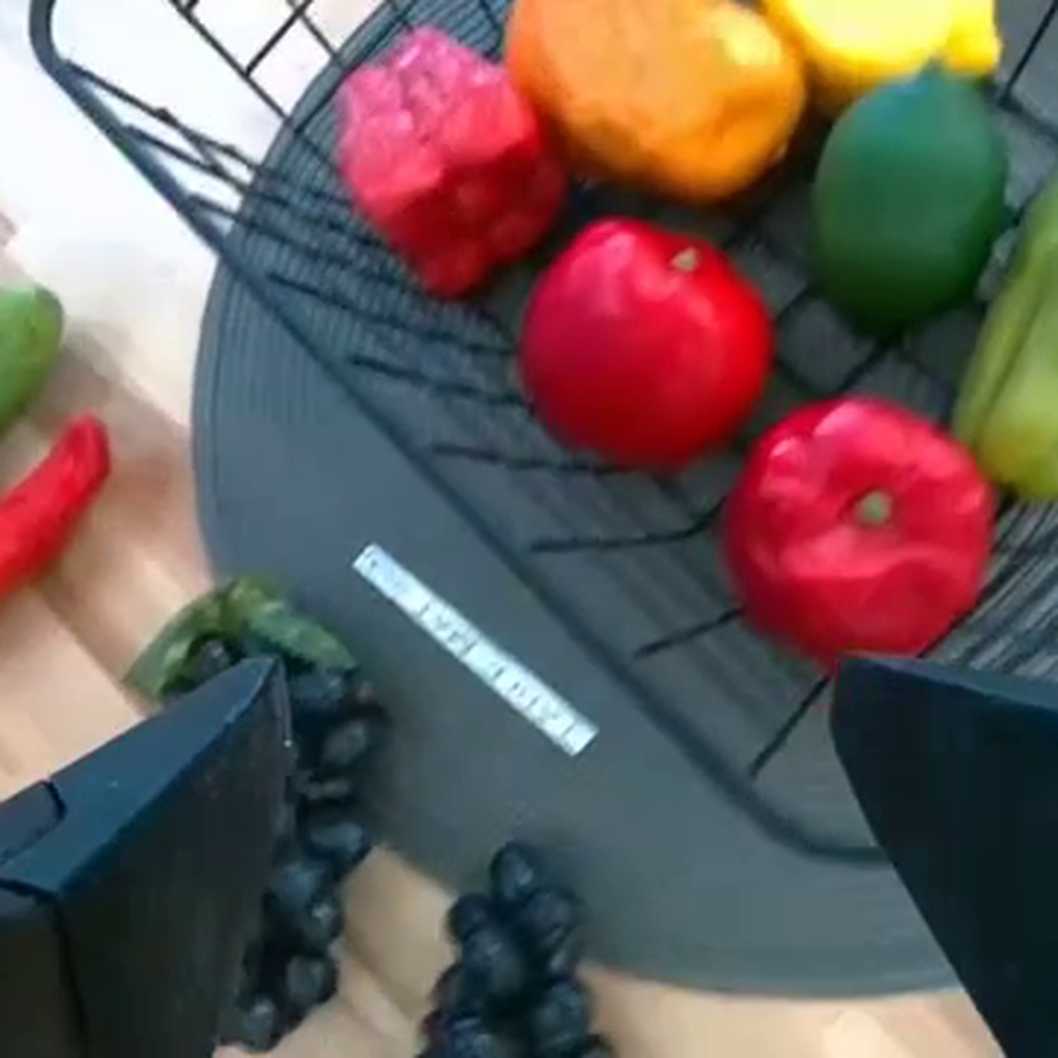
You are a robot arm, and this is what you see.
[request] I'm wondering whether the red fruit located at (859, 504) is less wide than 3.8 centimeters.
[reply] no
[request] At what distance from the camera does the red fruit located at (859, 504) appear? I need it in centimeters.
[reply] 22.4 centimeters
